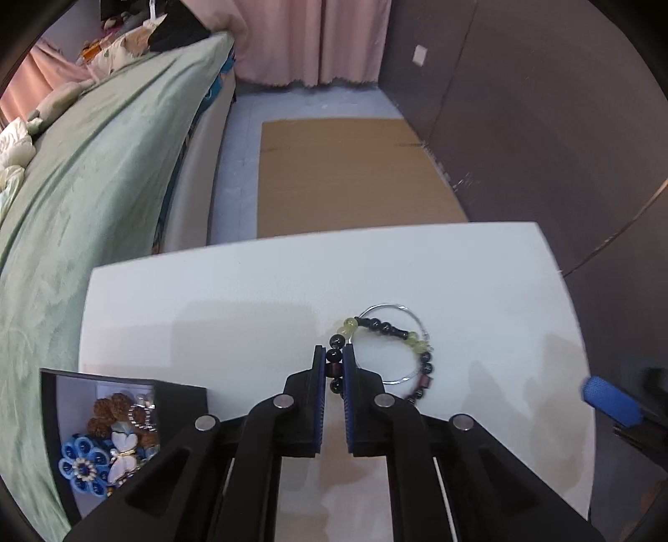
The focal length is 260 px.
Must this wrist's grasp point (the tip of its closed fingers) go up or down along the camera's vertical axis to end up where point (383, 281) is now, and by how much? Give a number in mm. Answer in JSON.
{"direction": "up", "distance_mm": 37}

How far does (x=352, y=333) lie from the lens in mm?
153

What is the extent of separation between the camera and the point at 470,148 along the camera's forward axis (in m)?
0.682

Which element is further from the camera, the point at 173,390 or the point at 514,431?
the point at 514,431

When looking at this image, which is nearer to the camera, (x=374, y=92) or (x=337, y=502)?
(x=337, y=502)

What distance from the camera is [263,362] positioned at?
145 millimetres

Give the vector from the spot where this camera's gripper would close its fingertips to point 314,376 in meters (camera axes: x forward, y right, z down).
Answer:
(-0.039, -0.007, -0.001)

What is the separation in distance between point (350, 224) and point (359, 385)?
69.7 centimetres

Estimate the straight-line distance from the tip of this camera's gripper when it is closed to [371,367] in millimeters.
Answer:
32

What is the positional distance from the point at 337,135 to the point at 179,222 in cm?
80.5

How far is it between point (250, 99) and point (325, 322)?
1.472 m

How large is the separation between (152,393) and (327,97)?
4.853ft

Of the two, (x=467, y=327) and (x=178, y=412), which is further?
(x=467, y=327)

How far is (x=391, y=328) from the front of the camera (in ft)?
0.511

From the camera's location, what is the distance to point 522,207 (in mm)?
537

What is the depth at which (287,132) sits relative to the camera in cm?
94.6

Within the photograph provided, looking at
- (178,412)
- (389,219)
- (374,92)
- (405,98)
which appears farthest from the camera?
(374,92)

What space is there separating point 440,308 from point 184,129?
1.941 feet

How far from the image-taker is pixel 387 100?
1143 mm

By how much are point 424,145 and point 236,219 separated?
0.836m

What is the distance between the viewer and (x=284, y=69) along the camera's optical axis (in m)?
0.995

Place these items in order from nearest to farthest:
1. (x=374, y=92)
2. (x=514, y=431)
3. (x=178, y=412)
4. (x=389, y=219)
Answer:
1. (x=178, y=412)
2. (x=514, y=431)
3. (x=389, y=219)
4. (x=374, y=92)

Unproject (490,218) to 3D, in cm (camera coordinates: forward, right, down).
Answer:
(68.2, 49.3, -21.1)

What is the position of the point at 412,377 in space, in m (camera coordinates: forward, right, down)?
(0.145, 0.048, 0.057)

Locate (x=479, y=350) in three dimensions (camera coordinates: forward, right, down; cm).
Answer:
(15.4, 10.1, 4.6)

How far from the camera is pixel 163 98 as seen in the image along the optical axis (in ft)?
1.058

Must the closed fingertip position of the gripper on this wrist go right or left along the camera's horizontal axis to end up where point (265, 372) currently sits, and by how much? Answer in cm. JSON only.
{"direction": "left", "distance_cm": 4.0}
